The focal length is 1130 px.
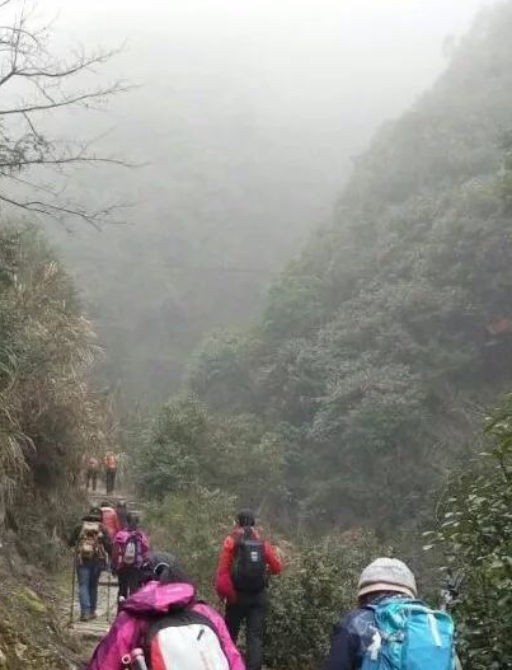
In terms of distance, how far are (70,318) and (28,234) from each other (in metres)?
2.89

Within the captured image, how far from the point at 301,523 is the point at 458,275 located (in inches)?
298

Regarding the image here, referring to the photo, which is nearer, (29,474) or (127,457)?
(29,474)

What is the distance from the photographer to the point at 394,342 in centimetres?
3009

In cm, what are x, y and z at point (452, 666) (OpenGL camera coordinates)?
(75, -126, -423)

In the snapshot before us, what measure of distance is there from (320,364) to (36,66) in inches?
763

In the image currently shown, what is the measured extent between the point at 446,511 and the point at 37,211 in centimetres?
755

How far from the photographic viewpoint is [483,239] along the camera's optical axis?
29129mm

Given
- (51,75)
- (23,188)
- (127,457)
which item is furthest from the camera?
(23,188)

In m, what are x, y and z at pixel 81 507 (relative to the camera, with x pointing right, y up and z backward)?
(-2.42, -2.41, -15.52)

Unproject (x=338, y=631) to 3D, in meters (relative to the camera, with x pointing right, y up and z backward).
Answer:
(0.33, -1.17, -4.38)

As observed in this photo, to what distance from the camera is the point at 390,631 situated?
4226mm

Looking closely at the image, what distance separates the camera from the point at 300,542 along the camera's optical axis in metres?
21.3

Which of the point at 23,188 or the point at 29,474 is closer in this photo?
the point at 29,474

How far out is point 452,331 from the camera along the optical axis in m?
29.2

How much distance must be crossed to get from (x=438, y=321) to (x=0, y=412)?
19.1 m

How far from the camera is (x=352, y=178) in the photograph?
44872 mm

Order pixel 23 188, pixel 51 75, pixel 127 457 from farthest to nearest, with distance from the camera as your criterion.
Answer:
pixel 23 188 → pixel 127 457 → pixel 51 75

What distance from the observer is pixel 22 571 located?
1198 cm

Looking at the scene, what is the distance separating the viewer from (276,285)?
126 ft

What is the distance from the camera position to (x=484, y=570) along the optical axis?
222 inches

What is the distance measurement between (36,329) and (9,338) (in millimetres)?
899
